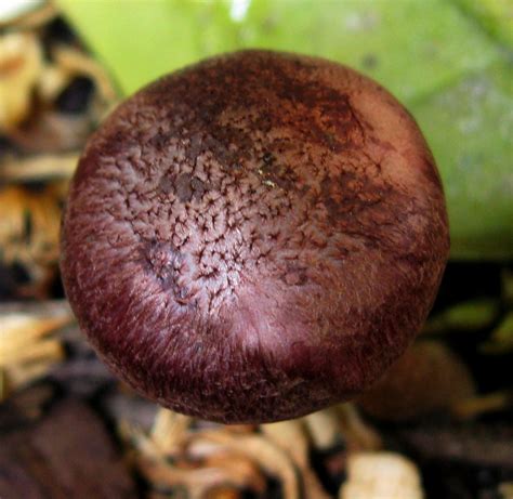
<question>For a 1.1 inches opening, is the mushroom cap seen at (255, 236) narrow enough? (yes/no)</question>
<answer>no</answer>
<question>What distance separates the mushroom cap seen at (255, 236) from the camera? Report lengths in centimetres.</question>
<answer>11.8 centimetres</answer>
